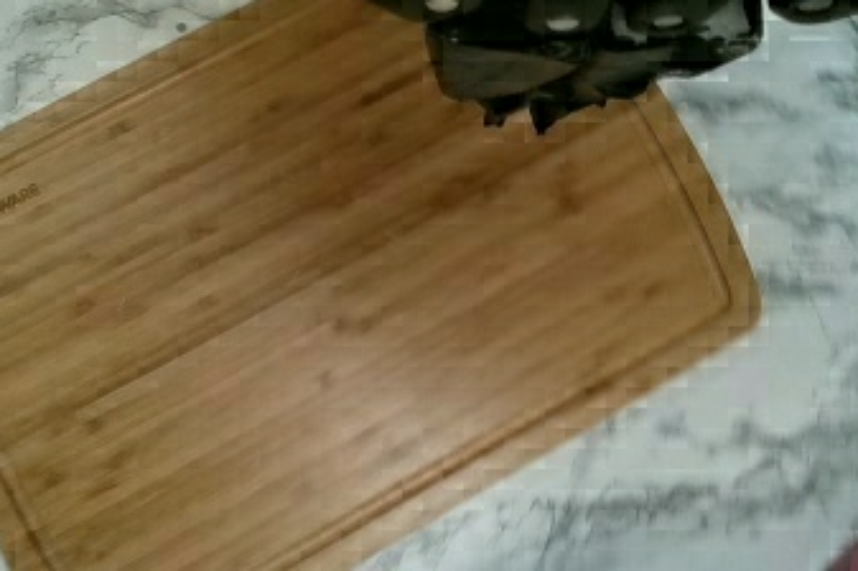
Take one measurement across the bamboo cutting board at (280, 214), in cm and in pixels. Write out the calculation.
Actual size ~ 29.7 cm
Opposite edges: (191, 35), (431, 517)
Apparent size = sqrt((431 - 191)**2 + (517 - 35)**2) = 538 px
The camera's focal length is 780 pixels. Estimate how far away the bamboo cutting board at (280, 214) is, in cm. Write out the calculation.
Depth = focal length * actual size / apparent size = 780 * 29.7 / 538 = 43.1 cm
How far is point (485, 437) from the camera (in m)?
0.412
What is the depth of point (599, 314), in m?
0.423
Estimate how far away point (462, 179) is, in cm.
43.5
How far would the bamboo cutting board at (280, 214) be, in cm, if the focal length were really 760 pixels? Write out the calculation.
Depth = focal length * actual size / apparent size = 760 * 29.7 / 538 = 42.0 cm
